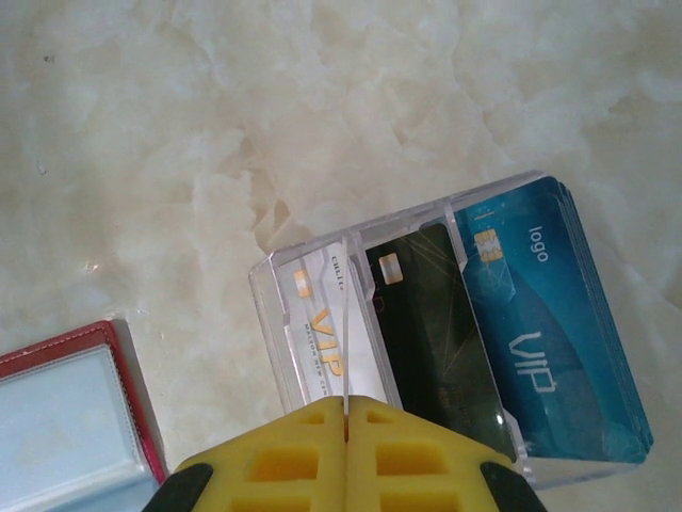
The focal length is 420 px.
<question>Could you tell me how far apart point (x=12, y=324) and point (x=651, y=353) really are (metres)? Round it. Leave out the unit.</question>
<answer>0.30</answer>
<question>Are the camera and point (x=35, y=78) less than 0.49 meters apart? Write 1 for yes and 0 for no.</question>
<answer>1</answer>
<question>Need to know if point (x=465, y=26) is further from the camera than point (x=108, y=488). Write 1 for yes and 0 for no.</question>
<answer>1</answer>
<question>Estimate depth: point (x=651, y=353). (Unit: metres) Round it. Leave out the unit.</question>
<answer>0.20</answer>
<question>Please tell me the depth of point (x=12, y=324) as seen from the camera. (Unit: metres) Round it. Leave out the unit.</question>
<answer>0.20</answer>
